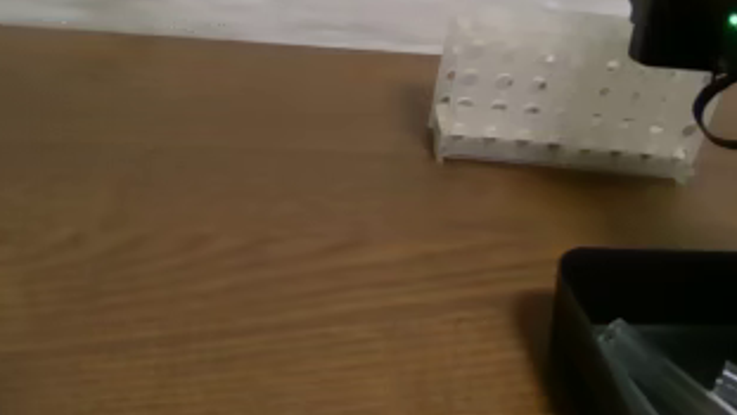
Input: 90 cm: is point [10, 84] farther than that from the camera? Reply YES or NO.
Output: NO
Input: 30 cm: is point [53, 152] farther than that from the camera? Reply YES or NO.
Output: YES
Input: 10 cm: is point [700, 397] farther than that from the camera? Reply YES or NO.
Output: YES
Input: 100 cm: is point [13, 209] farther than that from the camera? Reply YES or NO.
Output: NO
